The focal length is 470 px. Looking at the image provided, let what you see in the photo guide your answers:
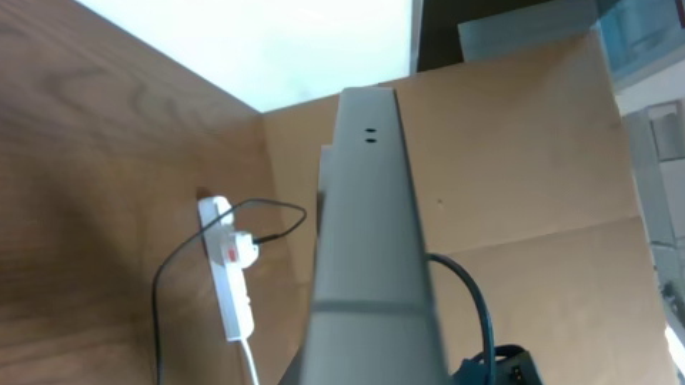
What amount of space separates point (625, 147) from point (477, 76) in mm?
348

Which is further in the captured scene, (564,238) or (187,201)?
(564,238)

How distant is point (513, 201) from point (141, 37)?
777mm

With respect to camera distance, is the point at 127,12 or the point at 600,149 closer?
the point at 127,12

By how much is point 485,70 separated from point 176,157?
691 millimetres

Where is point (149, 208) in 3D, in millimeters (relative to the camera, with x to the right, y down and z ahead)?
(-221, 19, 537)

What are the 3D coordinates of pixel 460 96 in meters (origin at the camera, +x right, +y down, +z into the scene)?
(0.259, -0.212, 1.018)

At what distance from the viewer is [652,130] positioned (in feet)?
10.268

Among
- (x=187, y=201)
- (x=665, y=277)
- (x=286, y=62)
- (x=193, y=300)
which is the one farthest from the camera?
(x=665, y=277)

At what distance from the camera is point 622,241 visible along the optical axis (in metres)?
0.967

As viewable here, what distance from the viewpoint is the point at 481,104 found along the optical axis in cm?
100.9

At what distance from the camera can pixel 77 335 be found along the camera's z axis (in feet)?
1.260

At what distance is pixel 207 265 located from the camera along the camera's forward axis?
648mm

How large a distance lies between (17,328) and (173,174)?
310 mm

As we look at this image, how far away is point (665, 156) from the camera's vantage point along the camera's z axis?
10.043 ft

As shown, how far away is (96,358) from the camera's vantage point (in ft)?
1.306

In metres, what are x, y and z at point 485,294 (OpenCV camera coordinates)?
(0.320, 0.228, 1.018)

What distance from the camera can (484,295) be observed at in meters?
1.018

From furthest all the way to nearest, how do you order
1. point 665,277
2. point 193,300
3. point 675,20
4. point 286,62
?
1. point 665,277
2. point 675,20
3. point 286,62
4. point 193,300

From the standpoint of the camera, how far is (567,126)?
3.212 feet

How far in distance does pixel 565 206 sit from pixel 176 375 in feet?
2.743

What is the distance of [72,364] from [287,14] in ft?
1.461

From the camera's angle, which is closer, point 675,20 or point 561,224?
point 561,224
